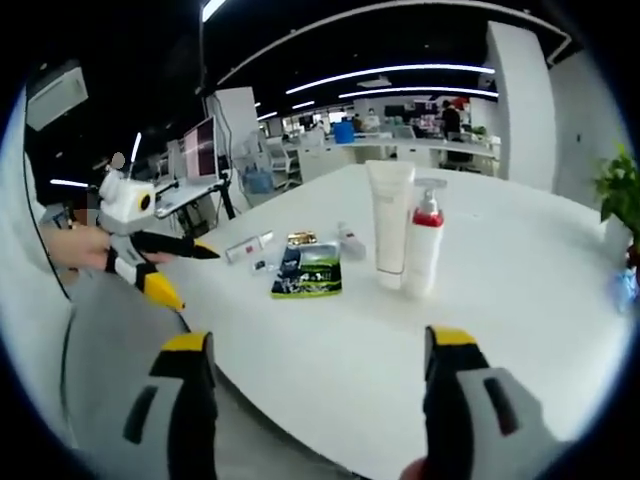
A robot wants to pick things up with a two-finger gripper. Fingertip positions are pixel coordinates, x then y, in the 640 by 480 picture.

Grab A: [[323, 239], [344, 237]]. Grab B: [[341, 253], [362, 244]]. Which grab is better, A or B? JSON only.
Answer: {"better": "B", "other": "finger_hits_object"}

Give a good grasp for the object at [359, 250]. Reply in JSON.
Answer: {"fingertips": [[332, 250], [365, 241]]}

